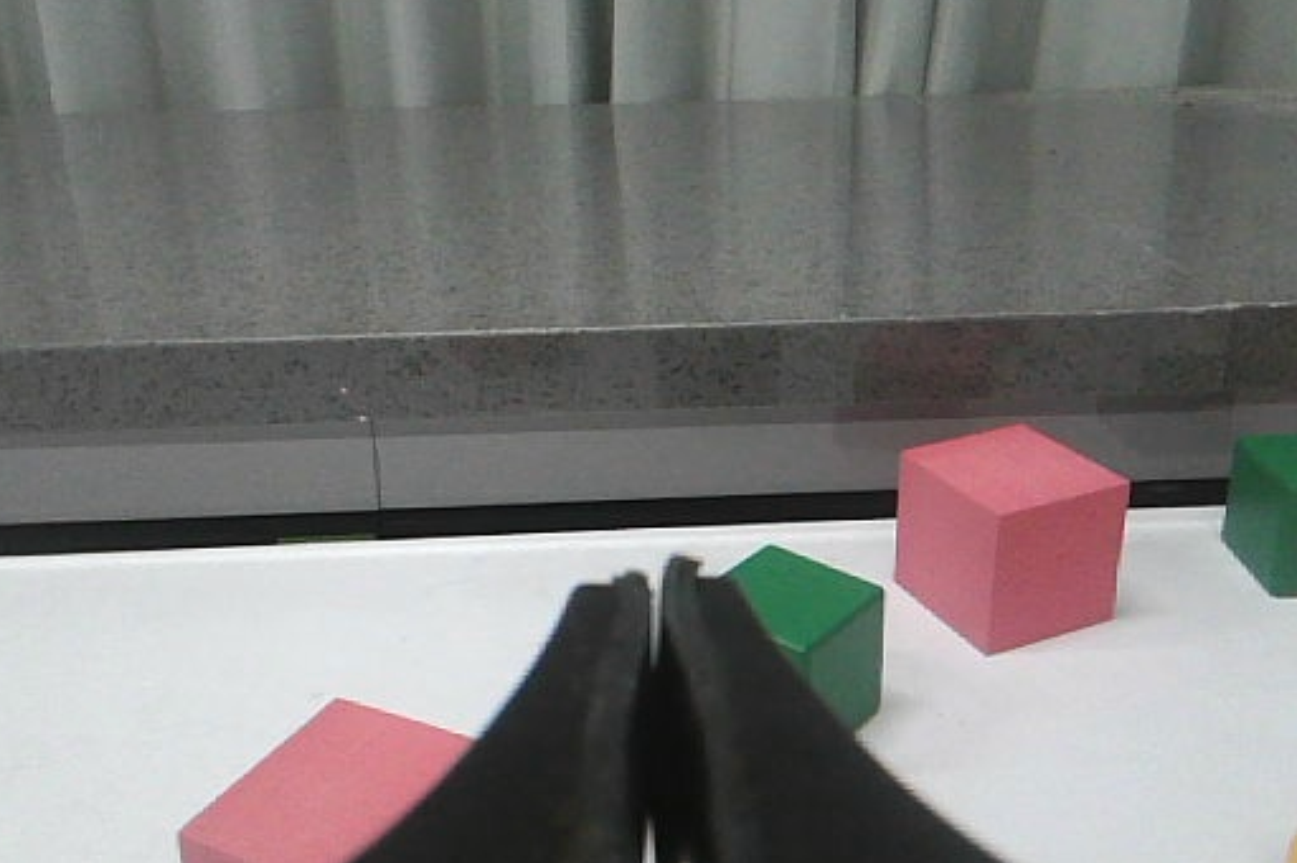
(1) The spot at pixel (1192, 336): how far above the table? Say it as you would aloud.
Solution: eight centimetres
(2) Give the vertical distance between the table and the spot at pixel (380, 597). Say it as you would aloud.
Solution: zero centimetres
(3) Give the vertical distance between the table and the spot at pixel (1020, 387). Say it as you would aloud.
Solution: six centimetres
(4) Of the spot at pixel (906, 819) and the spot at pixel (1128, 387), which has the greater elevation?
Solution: the spot at pixel (906, 819)
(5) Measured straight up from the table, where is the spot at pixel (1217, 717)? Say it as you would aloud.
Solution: zero centimetres
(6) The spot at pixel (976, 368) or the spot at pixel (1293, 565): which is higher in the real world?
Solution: the spot at pixel (976, 368)
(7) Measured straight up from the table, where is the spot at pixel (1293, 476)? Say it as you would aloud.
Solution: five centimetres
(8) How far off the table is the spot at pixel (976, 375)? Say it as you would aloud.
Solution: seven centimetres
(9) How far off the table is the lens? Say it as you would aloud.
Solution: twenty-seven centimetres
